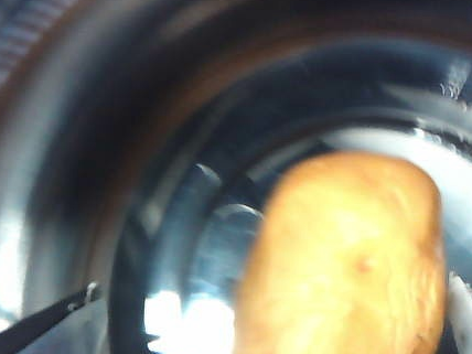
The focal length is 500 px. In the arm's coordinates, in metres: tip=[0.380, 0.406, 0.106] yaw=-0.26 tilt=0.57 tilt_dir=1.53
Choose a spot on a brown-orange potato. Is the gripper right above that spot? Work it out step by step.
Brown-orange potato: at (344, 292)
Where the gripper would land: (280, 298)
Offset right in the picture ≈ 0.017 m
Offset up in the picture ≈ 0.002 m
Picture right, in the arm's axes = (cos(yaw), sin(yaw)) = (cos(-0.26), sin(-0.26)) = (0.966, -0.257)
Picture up, in the arm's axes = (-sin(yaw), cos(yaw)) = (0.257, 0.966)
Move = offset right · picture right + offset up · picture up = 0.017 · (0.966, -0.257) + 0.002 · (0.257, 0.966) = (0.017, -0.002) m
New position = tip + move = (0.380, 0.406) + (0.017, -0.002) = (0.397, 0.404) m
Distance to move = √(0.017² + (-0.002)²) = 0.017 m
Lined up (within 0.02 m)? 0.017 < 0.02, so yes
